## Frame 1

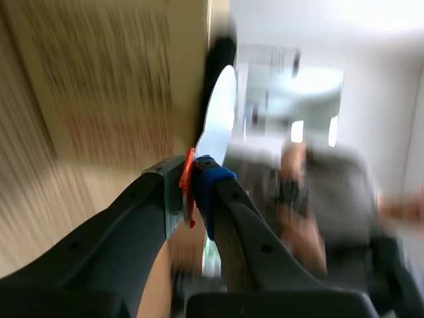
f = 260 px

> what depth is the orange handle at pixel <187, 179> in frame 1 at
Around 0.10 m.
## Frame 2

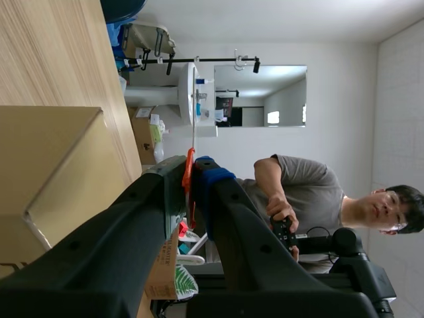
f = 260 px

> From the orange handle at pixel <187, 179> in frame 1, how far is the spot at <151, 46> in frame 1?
About 0.07 m apart.
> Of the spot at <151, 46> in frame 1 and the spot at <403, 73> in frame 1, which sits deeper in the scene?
The spot at <403, 73> in frame 1.
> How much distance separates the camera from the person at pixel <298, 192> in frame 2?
It's 0.99 m away.
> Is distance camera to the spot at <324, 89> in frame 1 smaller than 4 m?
Yes
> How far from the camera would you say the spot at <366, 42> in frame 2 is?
Close to 2.36 m.
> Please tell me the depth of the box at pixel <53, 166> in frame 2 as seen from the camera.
Estimated at 0.14 m.
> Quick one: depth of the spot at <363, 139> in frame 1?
Roughly 2.36 m.
